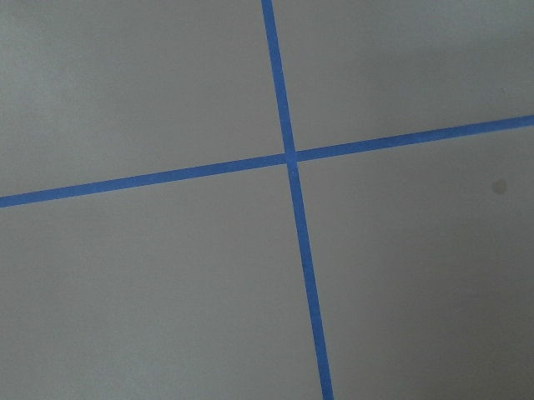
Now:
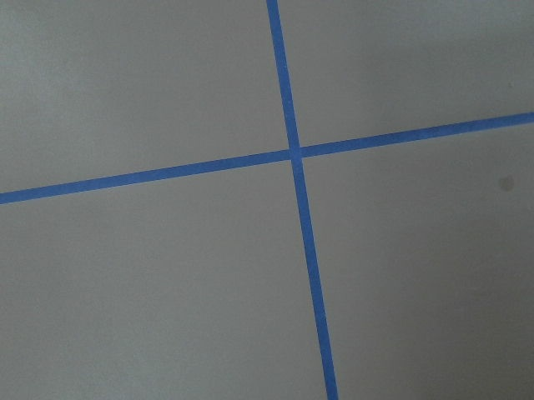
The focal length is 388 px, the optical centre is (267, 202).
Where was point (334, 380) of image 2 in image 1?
[329, 381]
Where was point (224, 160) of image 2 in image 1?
[220, 164]
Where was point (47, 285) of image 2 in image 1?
[46, 288]
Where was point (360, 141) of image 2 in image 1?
[355, 145]
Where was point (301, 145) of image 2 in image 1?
[296, 149]
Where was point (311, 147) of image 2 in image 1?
[306, 151]
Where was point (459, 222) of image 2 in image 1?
[452, 225]
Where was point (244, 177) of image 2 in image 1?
[240, 180]
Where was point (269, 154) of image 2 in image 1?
[264, 158]
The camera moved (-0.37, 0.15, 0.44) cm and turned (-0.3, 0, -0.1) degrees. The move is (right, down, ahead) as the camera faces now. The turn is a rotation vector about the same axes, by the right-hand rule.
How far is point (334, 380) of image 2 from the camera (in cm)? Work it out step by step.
In image 1: (329, 381)
Lens distortion: small
Corrected for the turn = (329, 381) rotated by (0.3, 0, 0.1) degrees = (329, 379)
Shift in x = 329 - 334 = -5 px, too small to triangulate
Depth: about 35.6 cm
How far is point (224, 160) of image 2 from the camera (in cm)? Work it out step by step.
In image 1: (220, 164)
Lens distortion: small
Corrected for the turn = (220, 164) rotated by (0.3, 0, 0.1) degrees = (220, 162)
Shift in x = 220 - 224 = -4 px, too small to triangulate
Depth: about 35.9 cm
